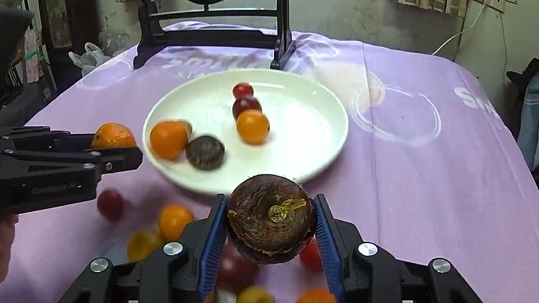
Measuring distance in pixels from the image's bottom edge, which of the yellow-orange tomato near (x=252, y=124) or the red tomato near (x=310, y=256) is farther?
the yellow-orange tomato
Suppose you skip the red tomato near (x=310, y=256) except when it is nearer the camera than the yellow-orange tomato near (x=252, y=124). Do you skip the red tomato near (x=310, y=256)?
no
